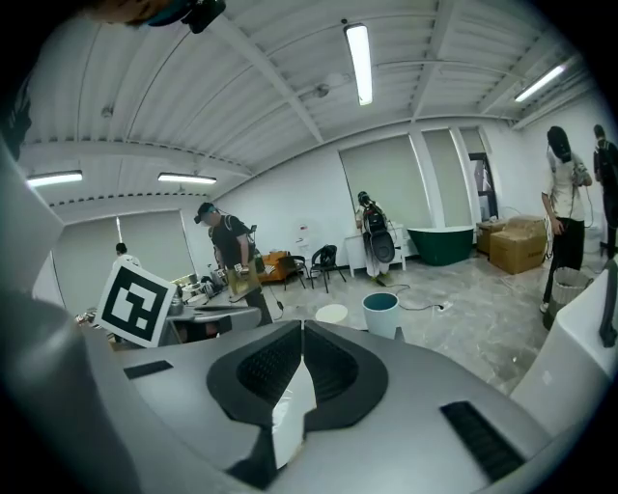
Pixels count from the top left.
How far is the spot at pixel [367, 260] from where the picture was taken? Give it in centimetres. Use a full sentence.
The camera is separated from the spot at pixel [367, 260] by 217 cm.
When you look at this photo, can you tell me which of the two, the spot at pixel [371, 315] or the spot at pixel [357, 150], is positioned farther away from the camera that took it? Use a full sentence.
Measured from the camera, the farther of the spot at pixel [371, 315] and the spot at pixel [357, 150] is the spot at pixel [357, 150].
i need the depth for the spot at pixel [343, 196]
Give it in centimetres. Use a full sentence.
In this image, the depth of the spot at pixel [343, 196] is roughly 281 cm.
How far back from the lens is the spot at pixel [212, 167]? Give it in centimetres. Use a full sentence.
The image puts the spot at pixel [212, 167] at a depth of 221 cm.
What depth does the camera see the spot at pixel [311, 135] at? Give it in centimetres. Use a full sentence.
Seen from the camera, the spot at pixel [311, 135] lies at a depth of 244 cm.
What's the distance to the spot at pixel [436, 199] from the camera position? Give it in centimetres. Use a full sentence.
The camera depth at the spot at pixel [436, 199] is 216 cm.
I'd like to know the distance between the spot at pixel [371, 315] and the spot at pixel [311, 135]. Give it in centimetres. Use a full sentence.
From the spot at pixel [371, 315] to the spot at pixel [311, 135] it is 317 cm.
